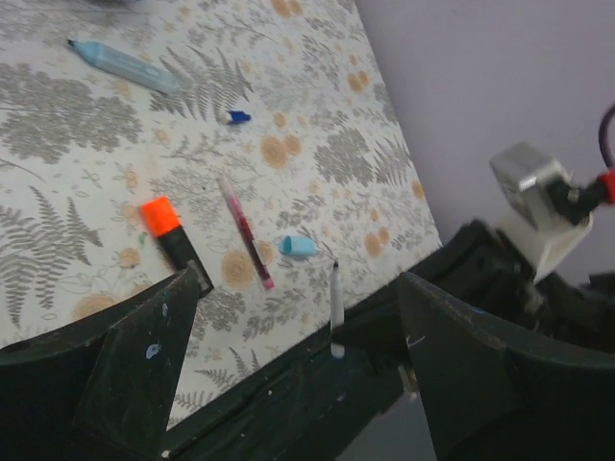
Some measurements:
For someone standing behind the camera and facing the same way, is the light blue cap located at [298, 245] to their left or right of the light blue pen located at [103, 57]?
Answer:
Right
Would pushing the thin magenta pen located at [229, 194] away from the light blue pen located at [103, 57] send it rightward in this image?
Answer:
Yes
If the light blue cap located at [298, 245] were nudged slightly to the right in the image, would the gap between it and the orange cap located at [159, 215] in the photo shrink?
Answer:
No
